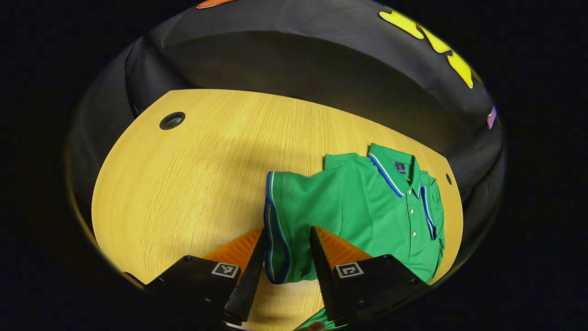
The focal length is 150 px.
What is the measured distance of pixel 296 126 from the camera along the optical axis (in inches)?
9.20

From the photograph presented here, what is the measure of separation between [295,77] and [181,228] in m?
0.33

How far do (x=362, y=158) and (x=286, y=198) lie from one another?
0.489 feet

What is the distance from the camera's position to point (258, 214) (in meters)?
0.14

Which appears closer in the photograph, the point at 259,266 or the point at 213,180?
the point at 259,266

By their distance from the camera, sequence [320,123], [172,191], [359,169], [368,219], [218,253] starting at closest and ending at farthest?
1. [218,253]
2. [172,191]
3. [368,219]
4. [359,169]
5. [320,123]

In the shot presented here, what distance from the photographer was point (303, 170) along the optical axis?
184 millimetres

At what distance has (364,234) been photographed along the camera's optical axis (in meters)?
0.15

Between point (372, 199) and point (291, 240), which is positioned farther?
point (372, 199)

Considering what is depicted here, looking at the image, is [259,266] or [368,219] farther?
[368,219]

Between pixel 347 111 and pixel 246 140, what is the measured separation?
0.25 metres

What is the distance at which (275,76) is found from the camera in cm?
24.1

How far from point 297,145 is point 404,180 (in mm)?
207

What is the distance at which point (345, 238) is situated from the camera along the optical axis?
0.469 ft

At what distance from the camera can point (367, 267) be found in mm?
61

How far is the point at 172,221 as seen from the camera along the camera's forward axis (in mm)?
109

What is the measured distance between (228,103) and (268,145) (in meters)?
0.15

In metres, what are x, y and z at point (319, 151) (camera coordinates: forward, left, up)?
(0.211, -0.038, 0.031)

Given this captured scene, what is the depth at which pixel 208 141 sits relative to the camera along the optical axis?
178mm

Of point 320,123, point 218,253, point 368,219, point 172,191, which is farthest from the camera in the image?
point 320,123

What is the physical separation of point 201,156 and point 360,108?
336 millimetres

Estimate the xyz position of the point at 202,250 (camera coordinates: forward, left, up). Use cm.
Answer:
(10.3, 8.9, -9.0)

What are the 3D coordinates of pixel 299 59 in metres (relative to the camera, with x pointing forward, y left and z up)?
(0.201, -0.012, 0.235)
